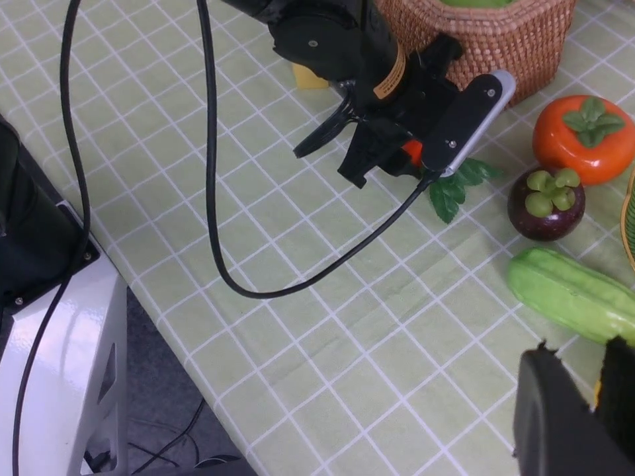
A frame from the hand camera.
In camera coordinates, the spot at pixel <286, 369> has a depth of 50.0 cm.
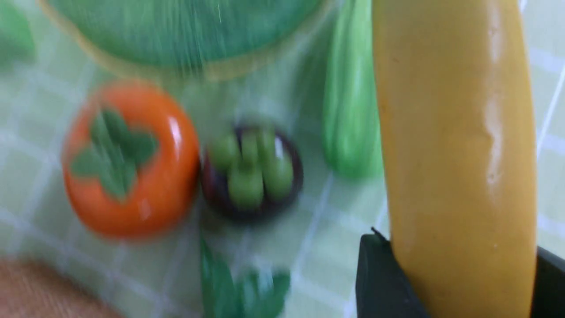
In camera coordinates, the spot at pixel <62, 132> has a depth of 29.2 cm.
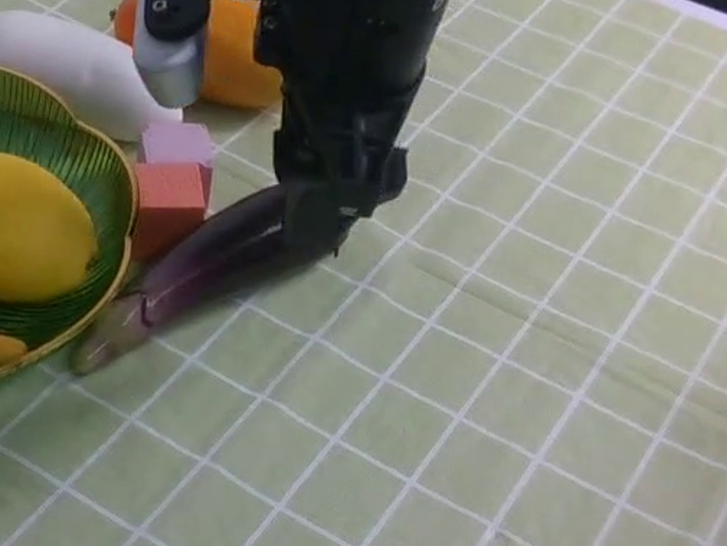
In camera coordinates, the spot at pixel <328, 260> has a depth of 67.8 cm.
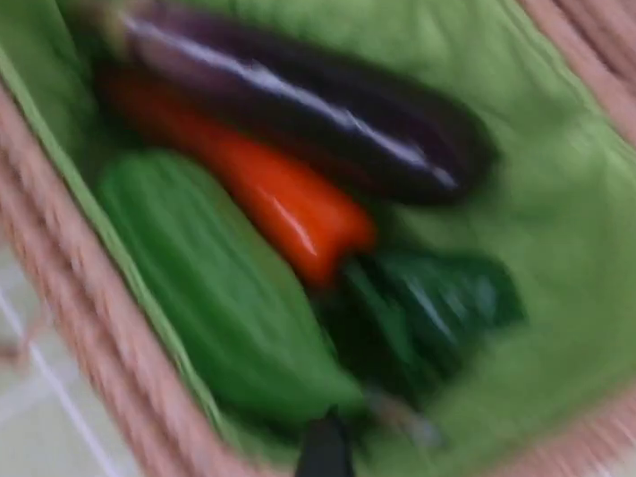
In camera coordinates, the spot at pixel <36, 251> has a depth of 20.5 cm.
